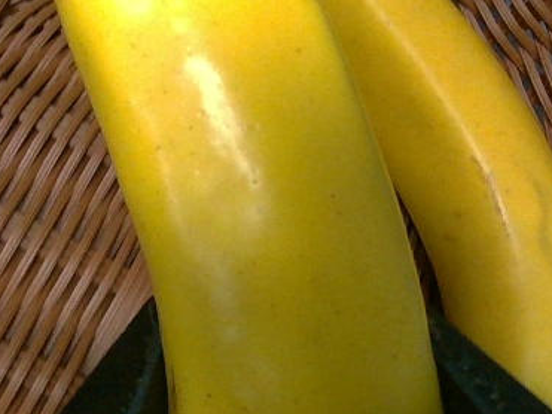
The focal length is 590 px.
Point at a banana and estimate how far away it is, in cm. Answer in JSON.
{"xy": [259, 192], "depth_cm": 6.9}
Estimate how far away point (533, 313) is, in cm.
13.6
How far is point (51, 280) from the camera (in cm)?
16.7
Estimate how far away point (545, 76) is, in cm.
17.8
